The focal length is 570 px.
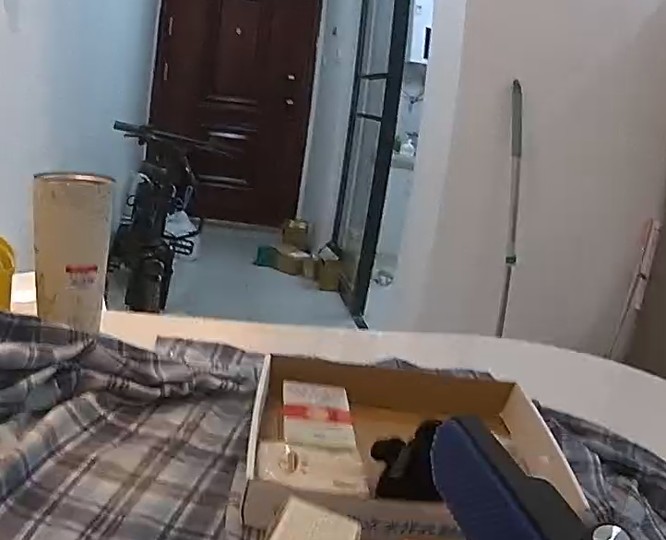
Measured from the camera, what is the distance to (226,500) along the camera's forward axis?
0.349m

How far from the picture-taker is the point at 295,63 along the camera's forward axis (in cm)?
403.1

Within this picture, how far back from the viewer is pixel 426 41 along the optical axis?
8.293 feet

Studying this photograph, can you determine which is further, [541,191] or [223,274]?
[223,274]

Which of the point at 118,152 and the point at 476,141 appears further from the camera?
the point at 118,152

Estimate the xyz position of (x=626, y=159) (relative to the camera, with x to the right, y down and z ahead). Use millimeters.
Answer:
(1054, -363, 1781)

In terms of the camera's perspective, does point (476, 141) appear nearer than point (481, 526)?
No

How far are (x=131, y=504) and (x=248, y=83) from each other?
401.7 centimetres

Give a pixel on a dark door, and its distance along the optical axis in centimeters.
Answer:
(237, 82), 398.9 centimeters

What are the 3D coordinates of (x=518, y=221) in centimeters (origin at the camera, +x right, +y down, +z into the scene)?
(60.3, -14.7, 175.1)

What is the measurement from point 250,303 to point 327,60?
1.941m

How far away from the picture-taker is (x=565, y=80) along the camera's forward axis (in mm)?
1660

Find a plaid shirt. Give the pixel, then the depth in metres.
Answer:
[51,461], 0.336 metres

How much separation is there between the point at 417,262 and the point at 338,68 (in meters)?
2.128

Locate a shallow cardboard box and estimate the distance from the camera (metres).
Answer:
[522,409], 0.475 metres

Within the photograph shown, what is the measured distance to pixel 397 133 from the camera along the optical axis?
104.92 inches

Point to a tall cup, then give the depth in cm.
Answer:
[70,248], 47.7 cm

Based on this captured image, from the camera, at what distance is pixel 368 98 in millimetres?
2959

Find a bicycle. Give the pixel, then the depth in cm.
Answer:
[153, 221], 245.1 cm

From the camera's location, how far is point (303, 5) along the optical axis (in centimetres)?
391.7

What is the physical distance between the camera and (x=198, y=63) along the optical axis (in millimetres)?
3886

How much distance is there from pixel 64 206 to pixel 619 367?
73.6cm
